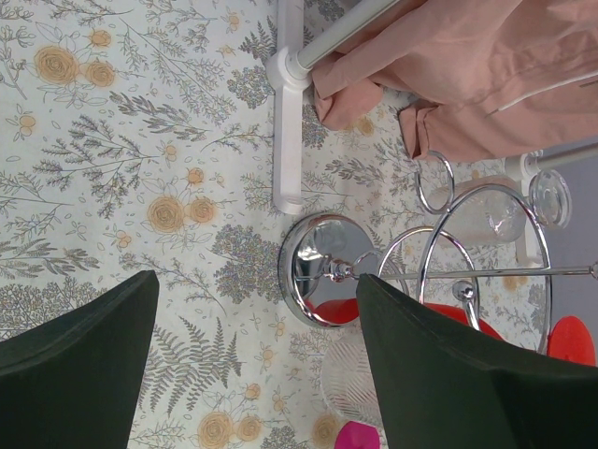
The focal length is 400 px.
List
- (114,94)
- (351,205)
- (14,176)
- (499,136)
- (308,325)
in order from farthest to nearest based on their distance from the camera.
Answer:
1. (499,136)
2. (351,205)
3. (308,325)
4. (114,94)
5. (14,176)

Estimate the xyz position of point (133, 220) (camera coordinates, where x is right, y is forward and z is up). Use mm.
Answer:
(-171, 401, 4)

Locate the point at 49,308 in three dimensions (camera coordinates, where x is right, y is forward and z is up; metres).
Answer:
(-0.231, 0.350, -0.077)

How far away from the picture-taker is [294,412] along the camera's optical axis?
0.475 m

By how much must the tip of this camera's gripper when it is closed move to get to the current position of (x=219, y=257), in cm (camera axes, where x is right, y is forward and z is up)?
(-7.5, 29.9, -1.7)

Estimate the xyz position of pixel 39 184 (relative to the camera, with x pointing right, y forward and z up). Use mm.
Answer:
(-245, 358, 38)

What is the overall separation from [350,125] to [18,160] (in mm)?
412

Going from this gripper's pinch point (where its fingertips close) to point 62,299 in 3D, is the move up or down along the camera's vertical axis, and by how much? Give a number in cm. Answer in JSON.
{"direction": "down", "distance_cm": 5.0}

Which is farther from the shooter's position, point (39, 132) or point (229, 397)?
point (229, 397)

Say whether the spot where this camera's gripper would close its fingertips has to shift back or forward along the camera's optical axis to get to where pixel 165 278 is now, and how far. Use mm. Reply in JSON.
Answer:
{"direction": "forward", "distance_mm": 264}

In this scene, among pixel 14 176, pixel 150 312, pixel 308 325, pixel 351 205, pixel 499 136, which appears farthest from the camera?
pixel 499 136

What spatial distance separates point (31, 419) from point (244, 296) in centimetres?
39.7

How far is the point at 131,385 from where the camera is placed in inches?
4.54

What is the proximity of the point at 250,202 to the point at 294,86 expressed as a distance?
15.6 cm

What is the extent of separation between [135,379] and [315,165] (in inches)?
17.36

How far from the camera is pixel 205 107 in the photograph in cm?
46.0

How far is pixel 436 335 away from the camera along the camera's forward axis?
0.090 m

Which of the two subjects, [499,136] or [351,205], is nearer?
[351,205]

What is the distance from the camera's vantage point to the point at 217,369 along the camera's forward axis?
430 millimetres

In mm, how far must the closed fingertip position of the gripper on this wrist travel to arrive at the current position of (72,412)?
79

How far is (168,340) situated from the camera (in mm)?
405

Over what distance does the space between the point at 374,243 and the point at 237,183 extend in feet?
0.717

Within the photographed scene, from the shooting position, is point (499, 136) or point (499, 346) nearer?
point (499, 346)

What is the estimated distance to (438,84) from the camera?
0.473 meters

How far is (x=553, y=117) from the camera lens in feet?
1.935

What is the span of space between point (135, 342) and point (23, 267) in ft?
0.986

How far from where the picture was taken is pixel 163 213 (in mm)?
419
